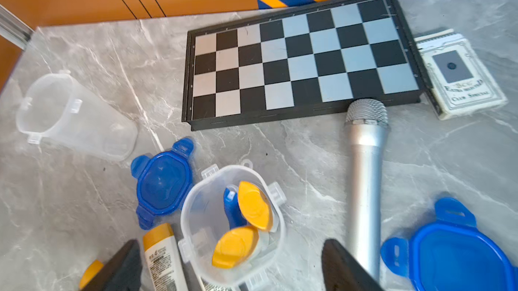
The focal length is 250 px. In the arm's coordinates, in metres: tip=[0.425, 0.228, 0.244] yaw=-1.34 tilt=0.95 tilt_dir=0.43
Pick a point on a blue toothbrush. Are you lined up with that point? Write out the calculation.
Blue toothbrush: at (231, 207)
Going straight down, the gripper lands at: (270, 247)
Offset right in the image ≈ -0.032 m
Offset up in the image ≈ 0.029 m
Image right, in the arm's axes = (cos(yaw), sin(yaw)) = (cos(-1.34), sin(-1.34)) = (0.229, -0.973)
Image up, in the arm's axes = (-sin(yaw), cos(yaw)) = (0.973, 0.229)
Move = offset right × image right + offset up × image up = -0.032 × (0.229, -0.973) + 0.029 × (0.973, 0.229) = (0.021, 0.038) m
Goal = tip + move = (0.425, 0.228) + (0.021, 0.038) = (0.446, 0.266) m
Distance to move = √(0.021² + 0.038²) = 0.043 m
Lined up (within 0.02 m)? 0.043 ≥ 0.02, so no
